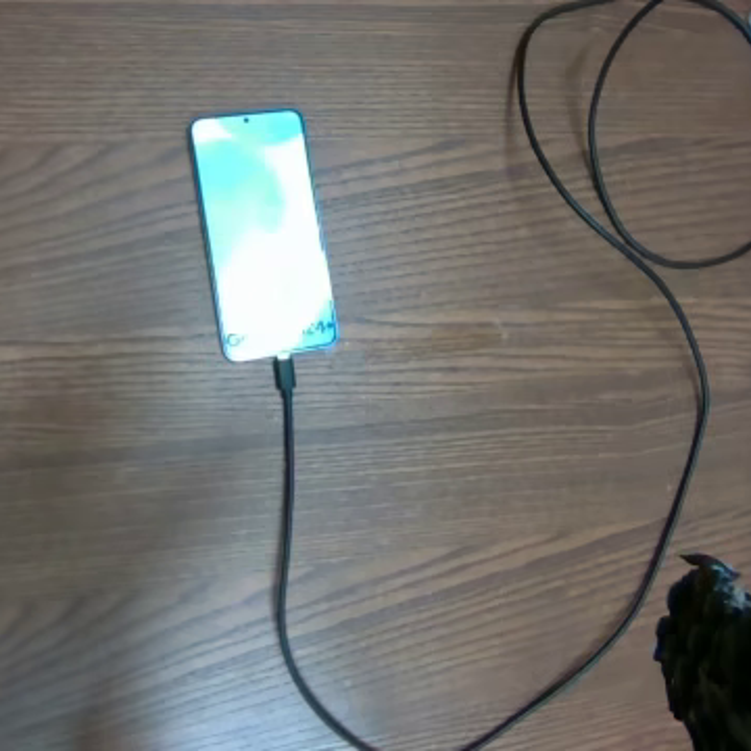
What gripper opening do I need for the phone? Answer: The phone has a width of 72 millimetres.
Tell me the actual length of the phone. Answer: In real life, the phone is about 157 millimetres long.
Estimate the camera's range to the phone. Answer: Judging by eye, the phone is 438 millimetres from the camera.
